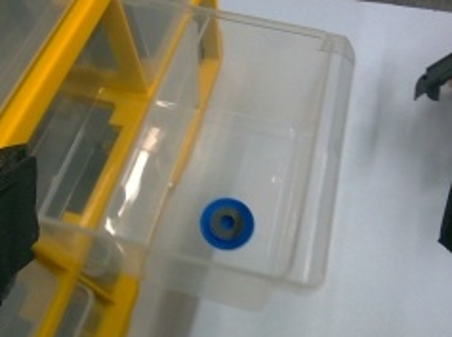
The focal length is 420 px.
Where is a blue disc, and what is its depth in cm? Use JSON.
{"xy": [226, 218], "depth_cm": 22.4}
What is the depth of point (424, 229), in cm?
33.3
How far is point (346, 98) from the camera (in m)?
0.178
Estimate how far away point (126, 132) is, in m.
0.261
